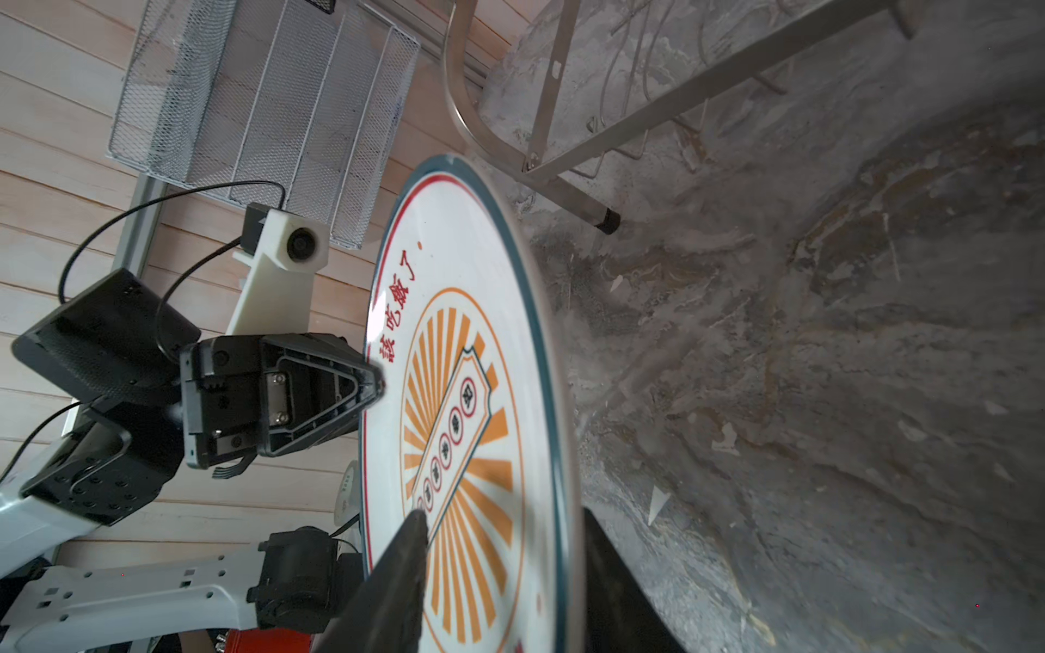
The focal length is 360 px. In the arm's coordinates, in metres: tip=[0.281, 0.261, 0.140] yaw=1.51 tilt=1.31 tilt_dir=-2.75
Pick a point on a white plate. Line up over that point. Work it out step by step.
White plate: pixel (466, 433)
Spot straight below the gripper: (499, 528)
Offset right in the image ≈ -0.013 m
Offset up in the image ≈ 0.026 m
Image right, in the arm's axes = (cos(yaw), sin(yaw)) = (cos(1.51), sin(1.51)) = (0.061, 0.998)
Image up, in the arm's axes = (-sin(yaw), cos(yaw)) = (-0.998, 0.061)
Move = offset right × image right + offset up × image up = -0.013 × (0.061, 0.998) + 0.026 × (-0.998, 0.061) = (-0.027, -0.011) m
New position = tip + move = (0.281, 0.261) + (-0.027, -0.011) = (0.254, 0.250) m
Distance to move = √((-0.027)² + (-0.011)²) = 0.029 m
Lined up before moving (within 0.02 m)? 0.029 ≥ 0.02, so no
